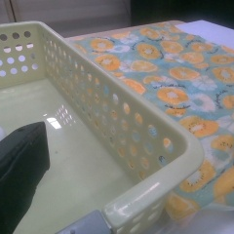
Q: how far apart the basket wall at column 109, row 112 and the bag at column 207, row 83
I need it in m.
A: 0.211
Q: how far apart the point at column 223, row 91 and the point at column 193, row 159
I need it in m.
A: 0.249
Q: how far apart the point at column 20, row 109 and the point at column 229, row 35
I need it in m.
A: 0.516
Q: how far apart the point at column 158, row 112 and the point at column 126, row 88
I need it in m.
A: 0.035
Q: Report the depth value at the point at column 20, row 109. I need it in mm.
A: 267
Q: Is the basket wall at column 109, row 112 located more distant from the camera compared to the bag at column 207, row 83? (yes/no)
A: No.
